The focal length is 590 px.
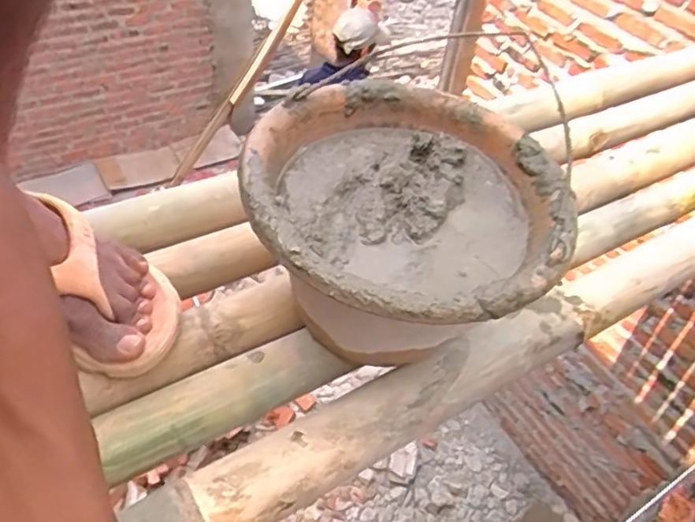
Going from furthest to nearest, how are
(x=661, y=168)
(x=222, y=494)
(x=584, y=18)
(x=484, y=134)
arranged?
1. (x=584, y=18)
2. (x=661, y=168)
3. (x=484, y=134)
4. (x=222, y=494)

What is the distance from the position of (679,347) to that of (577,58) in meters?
0.961

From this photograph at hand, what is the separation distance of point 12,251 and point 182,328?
0.258 meters

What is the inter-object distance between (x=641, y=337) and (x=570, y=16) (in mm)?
1038

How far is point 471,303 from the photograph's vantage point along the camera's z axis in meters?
0.377

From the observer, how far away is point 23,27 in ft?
1.241

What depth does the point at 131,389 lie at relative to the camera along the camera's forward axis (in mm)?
478

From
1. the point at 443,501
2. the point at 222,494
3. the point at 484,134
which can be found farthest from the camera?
the point at 443,501

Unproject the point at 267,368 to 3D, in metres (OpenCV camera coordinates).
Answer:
(-0.069, 0.093, 0.506)

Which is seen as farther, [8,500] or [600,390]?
[600,390]

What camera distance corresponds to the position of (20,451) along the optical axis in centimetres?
26.3

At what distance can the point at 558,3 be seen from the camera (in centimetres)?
186.3

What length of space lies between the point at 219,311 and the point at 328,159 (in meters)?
0.174

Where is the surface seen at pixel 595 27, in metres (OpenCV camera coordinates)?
(0.758, -0.712, 1.791)

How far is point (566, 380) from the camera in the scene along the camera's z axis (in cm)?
224.1

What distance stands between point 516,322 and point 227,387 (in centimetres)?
28.3

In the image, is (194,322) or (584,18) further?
(584,18)

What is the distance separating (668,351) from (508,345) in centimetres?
155.4

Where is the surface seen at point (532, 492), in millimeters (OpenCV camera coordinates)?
(790, 989, 2504)

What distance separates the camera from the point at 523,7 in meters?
2.010

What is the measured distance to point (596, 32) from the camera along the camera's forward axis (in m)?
1.802

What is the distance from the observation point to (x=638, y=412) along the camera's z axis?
2.025m

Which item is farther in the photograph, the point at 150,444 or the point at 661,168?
the point at 661,168
